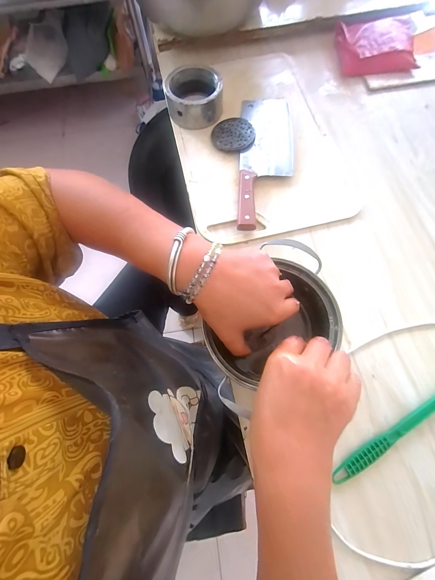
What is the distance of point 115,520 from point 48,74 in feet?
5.45

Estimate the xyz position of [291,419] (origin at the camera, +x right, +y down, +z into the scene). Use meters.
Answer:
(0.058, 0.102, 0.201)

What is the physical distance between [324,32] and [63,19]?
3.587 feet

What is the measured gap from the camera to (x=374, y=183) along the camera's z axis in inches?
17.26

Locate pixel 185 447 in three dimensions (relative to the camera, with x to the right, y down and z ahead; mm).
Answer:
(-36, 176, 288)

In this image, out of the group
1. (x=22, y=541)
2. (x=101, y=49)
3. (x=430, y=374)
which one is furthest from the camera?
(x=101, y=49)

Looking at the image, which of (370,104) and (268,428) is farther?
(370,104)

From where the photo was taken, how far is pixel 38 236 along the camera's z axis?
10.06 inches

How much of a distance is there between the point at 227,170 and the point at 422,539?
574 mm

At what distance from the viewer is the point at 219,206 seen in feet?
1.44

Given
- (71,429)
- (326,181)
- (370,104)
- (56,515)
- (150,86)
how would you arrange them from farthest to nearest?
(150,86) > (370,104) > (326,181) > (71,429) > (56,515)

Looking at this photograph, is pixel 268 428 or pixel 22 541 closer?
pixel 22 541

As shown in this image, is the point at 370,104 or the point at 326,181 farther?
the point at 370,104

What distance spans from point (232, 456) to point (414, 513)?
0.26m

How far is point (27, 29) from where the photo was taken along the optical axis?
1.07 meters

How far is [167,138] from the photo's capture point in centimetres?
80.7

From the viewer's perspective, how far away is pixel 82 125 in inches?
58.50

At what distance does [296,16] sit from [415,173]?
1.505 feet

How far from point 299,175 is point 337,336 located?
29.7cm

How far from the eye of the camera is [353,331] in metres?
0.37

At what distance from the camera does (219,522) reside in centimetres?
55.1

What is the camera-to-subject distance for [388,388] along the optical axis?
13.57 inches

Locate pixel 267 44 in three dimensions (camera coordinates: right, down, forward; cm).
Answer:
(10.5, -51.7, 53.9)
